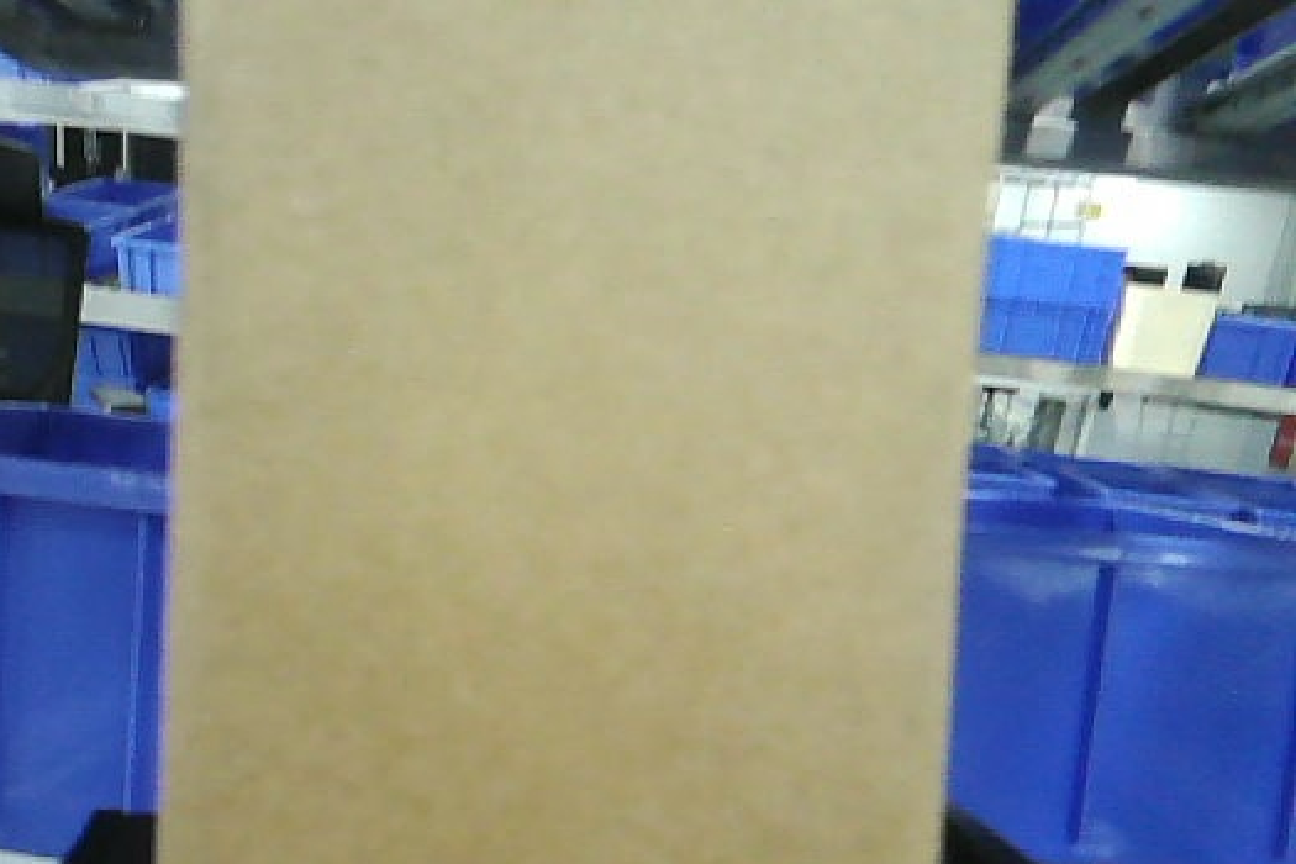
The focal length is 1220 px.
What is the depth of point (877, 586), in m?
0.078
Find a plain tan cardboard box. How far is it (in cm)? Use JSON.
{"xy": [581, 596], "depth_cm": 7.7}
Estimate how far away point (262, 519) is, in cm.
7.8
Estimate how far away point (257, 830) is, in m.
0.080
